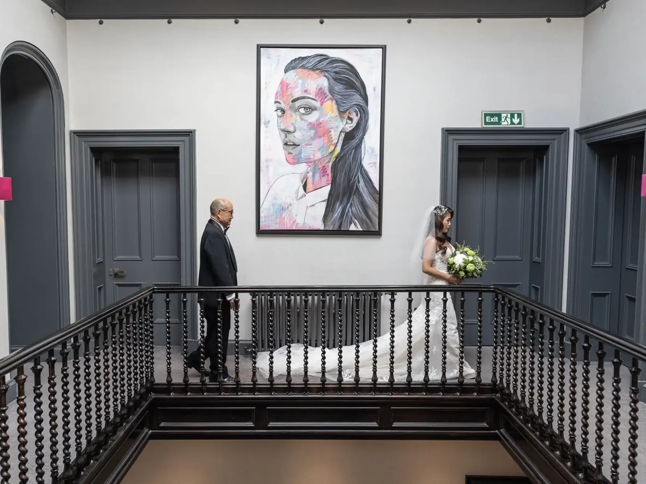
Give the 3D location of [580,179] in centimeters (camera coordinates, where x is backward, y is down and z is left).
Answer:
(-568, -72, -298)

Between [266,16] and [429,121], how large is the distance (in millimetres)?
2244

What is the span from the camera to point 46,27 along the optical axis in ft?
17.2

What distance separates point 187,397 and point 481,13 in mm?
5219

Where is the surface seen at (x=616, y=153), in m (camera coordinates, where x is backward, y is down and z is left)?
(-5.64, -1.02, -3.37)

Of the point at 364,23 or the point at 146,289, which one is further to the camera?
the point at 364,23

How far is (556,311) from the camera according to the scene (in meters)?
3.40

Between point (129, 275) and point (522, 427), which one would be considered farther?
point (129, 275)

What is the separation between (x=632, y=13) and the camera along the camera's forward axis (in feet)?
15.8

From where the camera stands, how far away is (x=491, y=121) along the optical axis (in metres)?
5.77

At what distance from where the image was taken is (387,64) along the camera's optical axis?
18.8 feet

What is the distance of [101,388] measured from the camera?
3647 mm

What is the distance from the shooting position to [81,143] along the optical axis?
5.77 meters

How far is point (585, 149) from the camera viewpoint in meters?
5.62

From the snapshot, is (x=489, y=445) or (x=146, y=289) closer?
(x=146, y=289)

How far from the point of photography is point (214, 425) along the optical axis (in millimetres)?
4459

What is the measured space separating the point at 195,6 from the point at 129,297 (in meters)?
3.61

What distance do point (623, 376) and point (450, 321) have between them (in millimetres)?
1919

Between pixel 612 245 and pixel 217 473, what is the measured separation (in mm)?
5195

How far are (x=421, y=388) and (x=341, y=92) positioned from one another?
339cm

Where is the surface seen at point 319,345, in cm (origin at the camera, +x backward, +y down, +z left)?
(-579, 122, 4)
